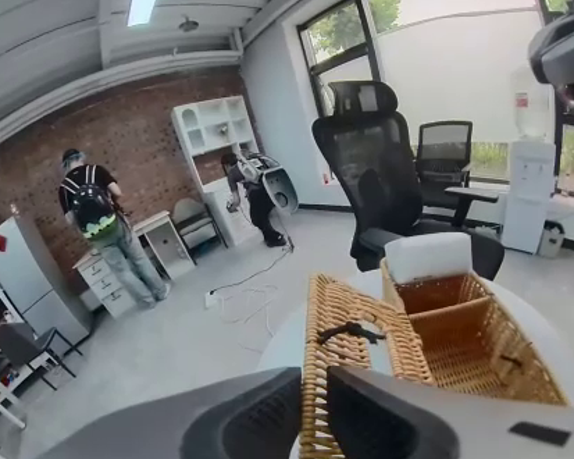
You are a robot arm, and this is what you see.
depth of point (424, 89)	171.4 centimetres
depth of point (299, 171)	320.8 centimetres
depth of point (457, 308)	19.3 centimetres
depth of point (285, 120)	293.5 centimetres
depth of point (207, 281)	212.5 centimetres
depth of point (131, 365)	127.2 centimetres
